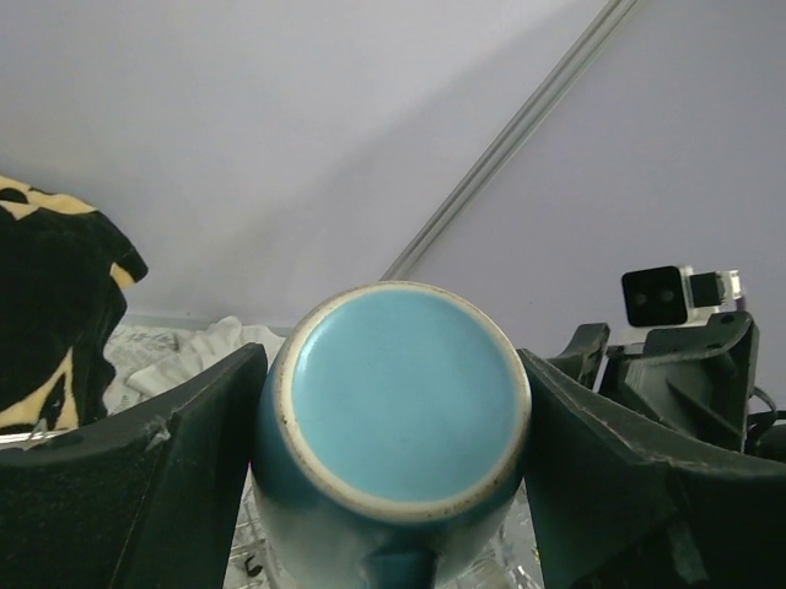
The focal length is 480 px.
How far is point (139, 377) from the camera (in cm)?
68.4
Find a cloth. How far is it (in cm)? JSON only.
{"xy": [203, 349], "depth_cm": 75.8}
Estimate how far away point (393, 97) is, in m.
0.704
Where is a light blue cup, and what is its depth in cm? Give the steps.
Location: (394, 410)
Endpoints: (256, 435), (525, 435)
Apparent size = 525 − 256 = 269 px
Real size ≈ 6.0 cm
Distance from the camera = focal length × real size ÷ apparent size = 480 × 6.0 ÷ 269 = 10.7 cm
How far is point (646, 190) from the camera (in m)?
0.698
